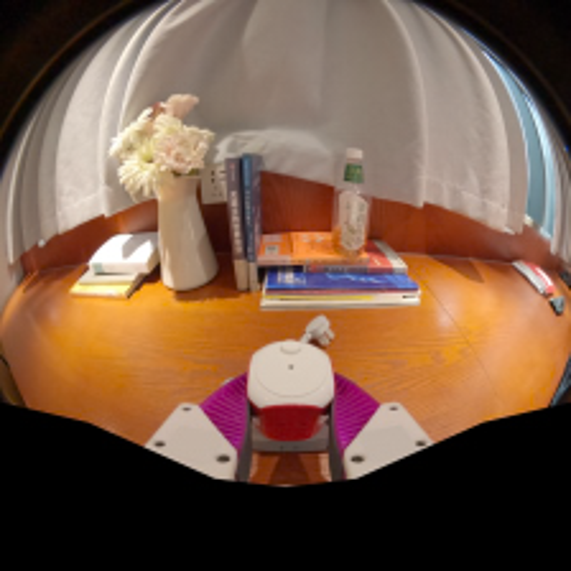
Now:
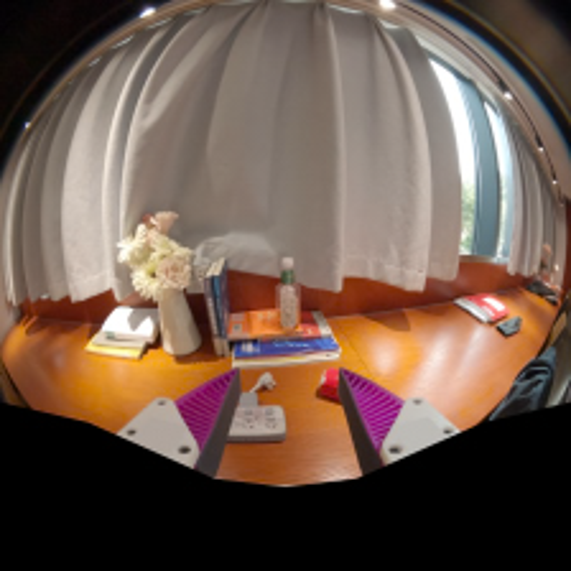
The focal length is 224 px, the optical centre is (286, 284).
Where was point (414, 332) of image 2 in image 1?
[488, 286]
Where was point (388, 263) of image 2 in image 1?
[467, 191]
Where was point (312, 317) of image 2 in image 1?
[375, 246]
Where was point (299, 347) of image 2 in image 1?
[365, 282]
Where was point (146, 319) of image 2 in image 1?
[144, 244]
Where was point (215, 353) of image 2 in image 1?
[236, 285]
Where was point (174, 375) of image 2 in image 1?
[173, 319]
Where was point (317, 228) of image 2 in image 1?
[391, 121]
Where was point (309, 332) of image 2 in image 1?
[377, 263]
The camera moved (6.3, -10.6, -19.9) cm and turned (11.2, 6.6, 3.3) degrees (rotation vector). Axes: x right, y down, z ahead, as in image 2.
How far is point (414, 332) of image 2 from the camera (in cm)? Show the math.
Match in image 1: (488, 286)
Lens distortion: too large to triangulate
Estimated depth ≈ 66.4 cm
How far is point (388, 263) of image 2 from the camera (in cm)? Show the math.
Match in image 1: (467, 191)
Lens distortion: too large to triangulate
Estimated depth ≈ 65.5 cm
